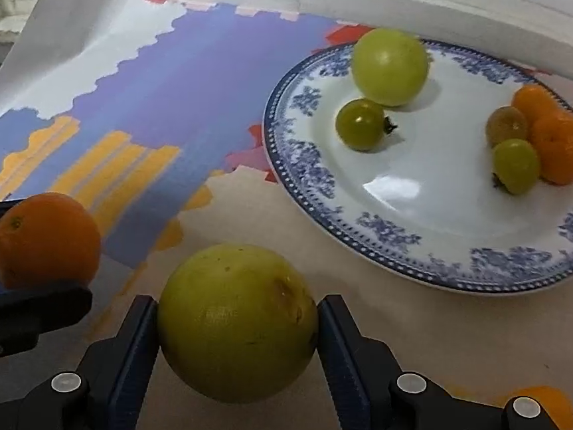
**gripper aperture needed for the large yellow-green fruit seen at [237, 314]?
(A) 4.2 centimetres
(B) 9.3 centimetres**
A

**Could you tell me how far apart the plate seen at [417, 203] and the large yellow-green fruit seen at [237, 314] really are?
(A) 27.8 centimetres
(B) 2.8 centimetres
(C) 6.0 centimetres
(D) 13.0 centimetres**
D

